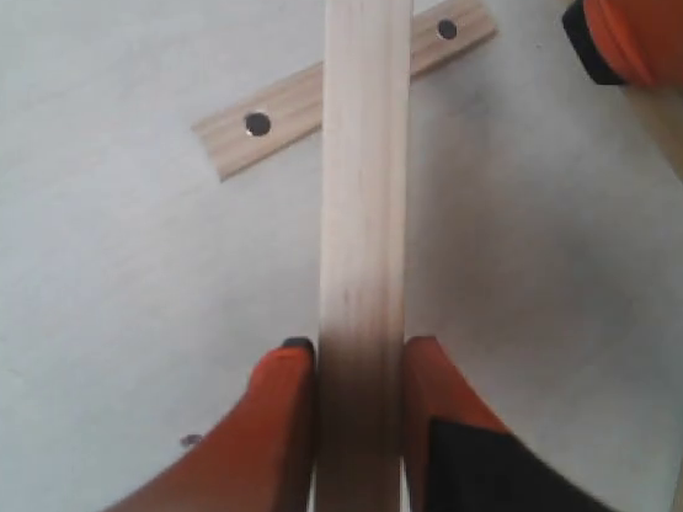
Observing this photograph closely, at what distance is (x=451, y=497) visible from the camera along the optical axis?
70mm

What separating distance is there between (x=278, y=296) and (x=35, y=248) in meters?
0.065

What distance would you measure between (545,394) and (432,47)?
4.65 inches

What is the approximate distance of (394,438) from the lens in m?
0.082

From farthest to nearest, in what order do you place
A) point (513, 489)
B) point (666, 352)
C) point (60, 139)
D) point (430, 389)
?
point (666, 352) → point (60, 139) → point (430, 389) → point (513, 489)

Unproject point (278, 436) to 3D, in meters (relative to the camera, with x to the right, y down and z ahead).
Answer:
(-0.008, 0.024, 0.082)

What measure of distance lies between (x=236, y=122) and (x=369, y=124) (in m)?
0.078

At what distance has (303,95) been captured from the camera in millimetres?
185

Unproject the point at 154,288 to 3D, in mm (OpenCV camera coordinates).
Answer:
(-51, 9, 168)

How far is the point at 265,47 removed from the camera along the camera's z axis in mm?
188

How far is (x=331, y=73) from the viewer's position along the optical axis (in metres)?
0.110

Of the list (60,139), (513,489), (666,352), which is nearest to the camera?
(513,489)

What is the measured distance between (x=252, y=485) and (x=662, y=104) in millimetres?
213

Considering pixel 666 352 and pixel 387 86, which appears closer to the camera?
pixel 387 86

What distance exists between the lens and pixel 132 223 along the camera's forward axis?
169 mm

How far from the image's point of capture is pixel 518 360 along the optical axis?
7.59 inches

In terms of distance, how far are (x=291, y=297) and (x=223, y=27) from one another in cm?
8.6

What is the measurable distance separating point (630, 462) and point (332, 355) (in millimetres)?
140

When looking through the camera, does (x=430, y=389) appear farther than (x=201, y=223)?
No

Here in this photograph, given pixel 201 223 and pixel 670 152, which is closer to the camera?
pixel 201 223

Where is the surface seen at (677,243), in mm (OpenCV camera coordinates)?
(121, -5, 217)

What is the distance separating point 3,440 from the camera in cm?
15.4

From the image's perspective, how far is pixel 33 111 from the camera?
16.7cm
